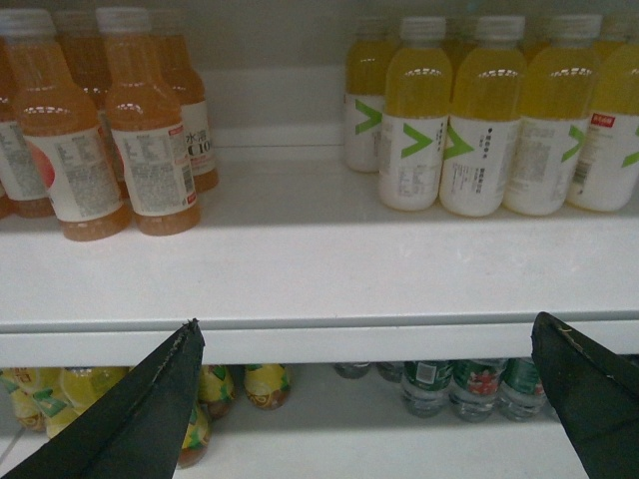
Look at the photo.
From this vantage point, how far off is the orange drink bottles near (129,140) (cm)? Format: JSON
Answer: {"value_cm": 34.5}
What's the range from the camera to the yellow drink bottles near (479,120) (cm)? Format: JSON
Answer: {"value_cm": 36.8}
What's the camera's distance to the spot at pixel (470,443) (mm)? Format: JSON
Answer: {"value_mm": 525}
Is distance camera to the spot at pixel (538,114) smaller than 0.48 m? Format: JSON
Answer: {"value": true}
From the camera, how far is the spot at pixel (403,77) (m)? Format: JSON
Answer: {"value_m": 0.370}
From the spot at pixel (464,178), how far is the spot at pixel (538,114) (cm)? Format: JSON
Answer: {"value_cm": 8.5}
